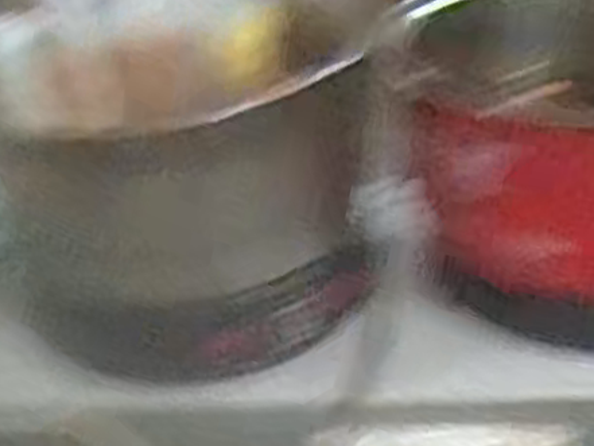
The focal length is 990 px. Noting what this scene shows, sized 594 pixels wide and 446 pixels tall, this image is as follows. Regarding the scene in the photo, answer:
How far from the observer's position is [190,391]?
754 millimetres

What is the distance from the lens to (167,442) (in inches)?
29.60

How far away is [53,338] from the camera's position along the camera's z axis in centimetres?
74.7

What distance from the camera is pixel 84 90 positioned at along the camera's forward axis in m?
0.70

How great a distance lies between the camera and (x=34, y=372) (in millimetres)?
745

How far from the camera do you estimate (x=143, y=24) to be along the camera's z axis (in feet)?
2.37

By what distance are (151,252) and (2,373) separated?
0.15 metres

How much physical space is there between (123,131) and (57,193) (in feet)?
0.23

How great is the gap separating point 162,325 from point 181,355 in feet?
0.09

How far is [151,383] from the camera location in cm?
75.7

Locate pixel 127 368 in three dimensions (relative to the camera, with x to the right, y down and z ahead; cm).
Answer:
(-13.1, 11.2, 75.4)

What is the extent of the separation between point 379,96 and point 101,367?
0.967ft

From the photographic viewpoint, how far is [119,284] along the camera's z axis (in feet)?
2.45

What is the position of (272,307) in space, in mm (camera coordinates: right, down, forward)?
(-18, 61, 713)

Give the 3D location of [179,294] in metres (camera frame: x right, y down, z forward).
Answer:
(-0.090, 0.055, 0.751)

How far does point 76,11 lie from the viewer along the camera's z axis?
72.7 cm

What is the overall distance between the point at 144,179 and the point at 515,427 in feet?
1.06

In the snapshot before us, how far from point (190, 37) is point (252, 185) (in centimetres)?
12.3
